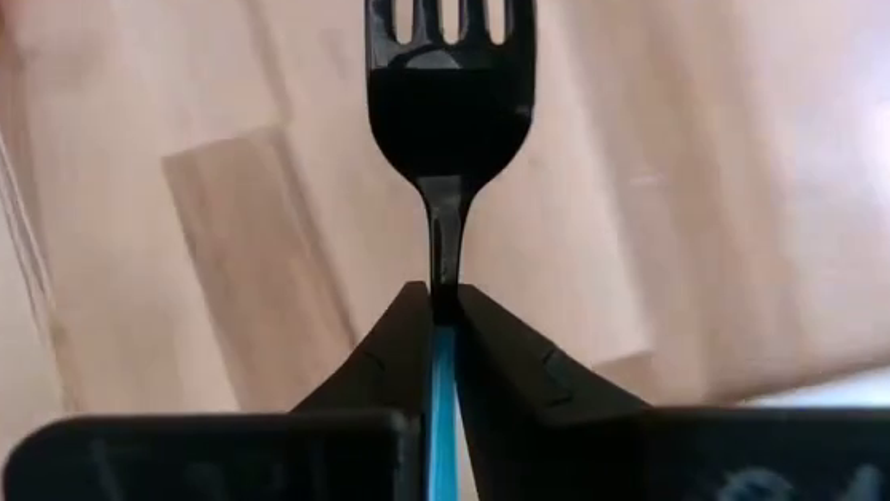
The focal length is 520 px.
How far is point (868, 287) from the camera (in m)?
0.17
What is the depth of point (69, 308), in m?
0.16
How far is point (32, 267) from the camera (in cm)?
16.3
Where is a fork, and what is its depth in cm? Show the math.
Pixel: (448, 91)
Endpoints: (372, 125), (528, 125)
Apparent size = 528 - 372 = 156 px
Real size ~ 2.8 cm
Distance = focal length * real size / apparent size = 520 * 2.8 / 156 = 9.3 cm
